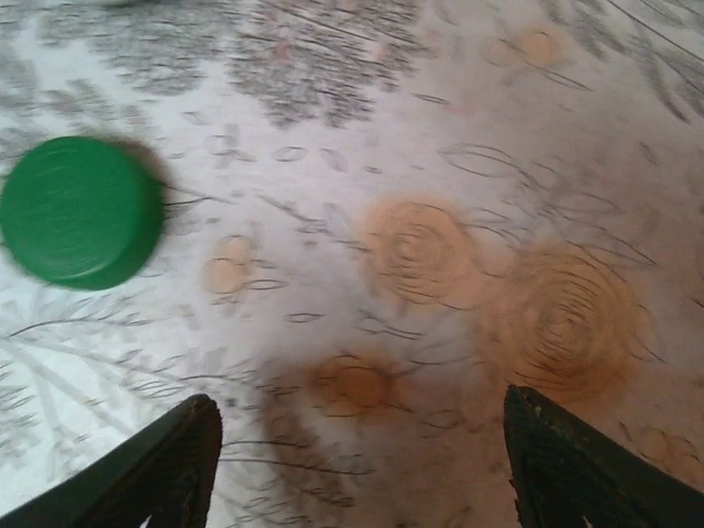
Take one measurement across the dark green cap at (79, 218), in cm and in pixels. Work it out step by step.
Actual size ≈ 3.8 cm
Opposite edges: (65, 286), (97, 139)
Apparent size = √((97 − 65)² + (286 − 139)²) = 150 px
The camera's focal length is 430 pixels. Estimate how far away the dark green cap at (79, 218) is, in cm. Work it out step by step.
Distance from the camera = focal length × actual size / apparent size = 430 × 3.8 / 150 = 10.9 cm
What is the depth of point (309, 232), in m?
0.12
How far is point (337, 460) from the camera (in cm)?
10.9
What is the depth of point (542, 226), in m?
0.12
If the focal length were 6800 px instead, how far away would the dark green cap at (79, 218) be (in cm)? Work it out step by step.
Distance from the camera = focal length × actual size / apparent size = 6800 × 3.8 / 150 = 172.3 cm
